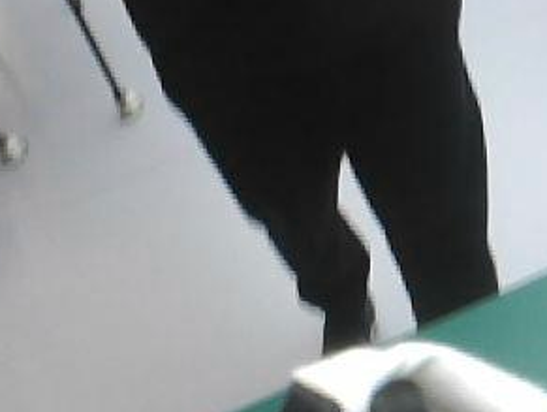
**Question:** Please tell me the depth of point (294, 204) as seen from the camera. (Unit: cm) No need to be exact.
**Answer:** 112cm.

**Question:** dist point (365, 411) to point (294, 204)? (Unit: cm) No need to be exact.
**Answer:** 101cm.

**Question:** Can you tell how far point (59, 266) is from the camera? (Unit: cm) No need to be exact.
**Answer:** 233cm.

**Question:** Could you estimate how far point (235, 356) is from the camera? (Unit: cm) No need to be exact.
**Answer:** 192cm.

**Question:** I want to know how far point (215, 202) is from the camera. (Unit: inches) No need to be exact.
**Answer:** 92in.

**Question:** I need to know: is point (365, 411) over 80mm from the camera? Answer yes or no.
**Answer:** Yes.

